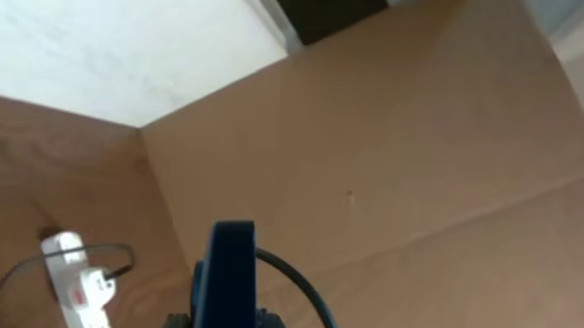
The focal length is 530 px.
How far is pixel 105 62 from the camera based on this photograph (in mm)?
720

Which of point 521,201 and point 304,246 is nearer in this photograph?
point 521,201

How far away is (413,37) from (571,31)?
2.314 m

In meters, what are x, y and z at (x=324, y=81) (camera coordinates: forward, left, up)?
(1.017, -0.059, 0.158)

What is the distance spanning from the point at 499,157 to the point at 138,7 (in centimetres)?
66.1

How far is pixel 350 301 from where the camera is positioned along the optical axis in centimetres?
99.4

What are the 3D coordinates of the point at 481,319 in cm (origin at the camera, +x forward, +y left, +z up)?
(94.8, -32.1, -26.6)

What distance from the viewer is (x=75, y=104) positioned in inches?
32.64

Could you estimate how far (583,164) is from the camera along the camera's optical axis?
0.927m

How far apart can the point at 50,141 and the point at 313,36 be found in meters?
0.542

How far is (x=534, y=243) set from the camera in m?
0.937

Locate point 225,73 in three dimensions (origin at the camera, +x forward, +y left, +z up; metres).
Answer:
(0.980, 0.126, 0.171)

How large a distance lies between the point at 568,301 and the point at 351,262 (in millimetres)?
354

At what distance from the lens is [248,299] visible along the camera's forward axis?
77mm

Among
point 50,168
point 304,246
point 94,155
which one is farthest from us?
point 304,246

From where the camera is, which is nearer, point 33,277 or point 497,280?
point 33,277

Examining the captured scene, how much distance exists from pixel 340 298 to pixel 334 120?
0.333m

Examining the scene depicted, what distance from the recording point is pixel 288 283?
1.017m

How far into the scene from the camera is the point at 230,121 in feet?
3.451

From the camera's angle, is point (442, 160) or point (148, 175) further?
point (148, 175)

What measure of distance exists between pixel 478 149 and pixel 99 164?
0.662 meters

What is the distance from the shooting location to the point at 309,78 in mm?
1023

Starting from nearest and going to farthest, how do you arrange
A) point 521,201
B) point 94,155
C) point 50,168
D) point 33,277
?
point 33,277, point 50,168, point 94,155, point 521,201
